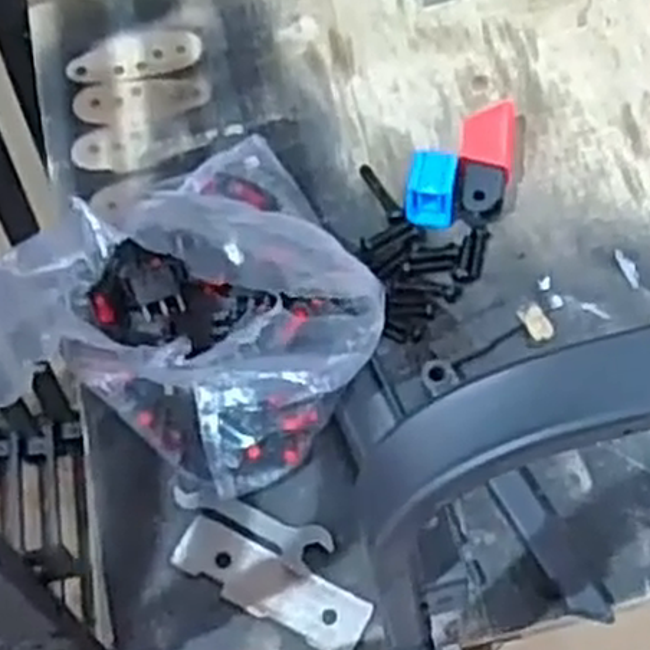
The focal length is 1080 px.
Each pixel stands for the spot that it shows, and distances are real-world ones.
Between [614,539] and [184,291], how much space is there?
30.5 cm

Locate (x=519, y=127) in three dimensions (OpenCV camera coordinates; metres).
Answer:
(0.136, -0.138, 0.747)

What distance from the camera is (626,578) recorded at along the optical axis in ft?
1.99

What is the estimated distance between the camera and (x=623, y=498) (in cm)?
62.3

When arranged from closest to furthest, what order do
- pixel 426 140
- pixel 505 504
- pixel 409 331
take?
1. pixel 505 504
2. pixel 409 331
3. pixel 426 140

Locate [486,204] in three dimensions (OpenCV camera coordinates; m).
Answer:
(0.107, -0.079, 0.705)

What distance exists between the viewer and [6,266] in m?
0.64

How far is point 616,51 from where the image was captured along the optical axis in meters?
0.78

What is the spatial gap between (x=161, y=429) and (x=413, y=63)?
32.8 cm

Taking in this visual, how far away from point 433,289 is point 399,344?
4.5 centimetres

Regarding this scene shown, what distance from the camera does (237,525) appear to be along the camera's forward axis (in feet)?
2.08

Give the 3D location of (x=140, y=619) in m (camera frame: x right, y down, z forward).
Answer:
(-0.104, 0.168, 0.625)

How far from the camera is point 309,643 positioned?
60.7 cm

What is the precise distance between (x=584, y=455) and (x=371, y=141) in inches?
10.49

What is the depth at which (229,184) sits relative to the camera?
2.329ft

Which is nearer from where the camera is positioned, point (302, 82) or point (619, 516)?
point (619, 516)

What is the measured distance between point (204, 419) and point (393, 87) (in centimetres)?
29.2

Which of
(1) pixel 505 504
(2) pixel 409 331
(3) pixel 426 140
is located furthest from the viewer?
(3) pixel 426 140

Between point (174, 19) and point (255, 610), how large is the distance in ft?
1.44

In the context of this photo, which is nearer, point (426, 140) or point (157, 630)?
point (157, 630)

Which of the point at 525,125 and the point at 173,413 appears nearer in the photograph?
the point at 173,413

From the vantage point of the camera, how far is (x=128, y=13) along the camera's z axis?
2.679 feet

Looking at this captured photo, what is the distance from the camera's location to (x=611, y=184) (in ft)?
2.38
